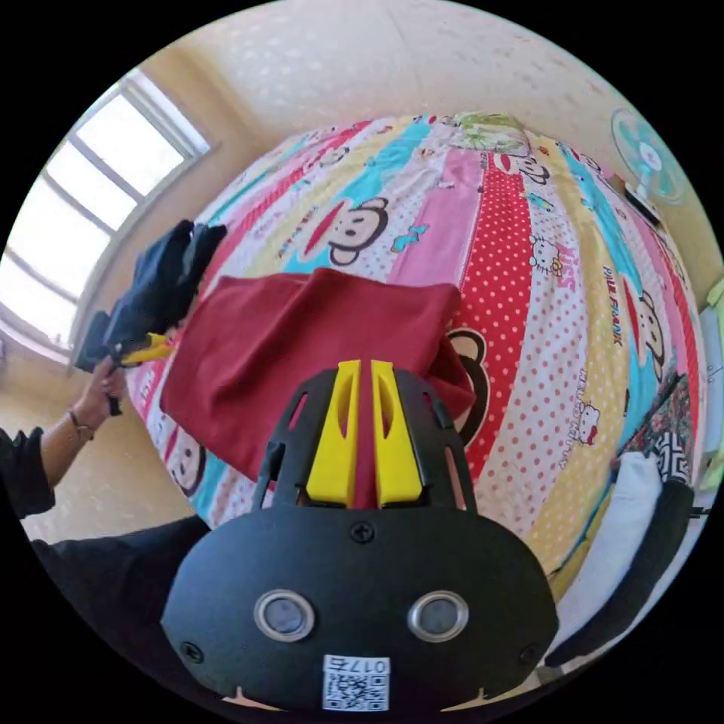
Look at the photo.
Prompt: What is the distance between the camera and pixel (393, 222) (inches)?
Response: Estimated at 13.4 inches.

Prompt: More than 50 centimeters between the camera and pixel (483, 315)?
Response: nope

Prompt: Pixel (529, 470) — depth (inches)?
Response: Roughly 7.3 inches from the viewpoint.

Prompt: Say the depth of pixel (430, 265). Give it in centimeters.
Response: The depth is 29.3 centimeters.

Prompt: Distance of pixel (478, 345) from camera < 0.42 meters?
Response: yep

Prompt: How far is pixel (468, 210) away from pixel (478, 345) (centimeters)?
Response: 28.2 centimeters

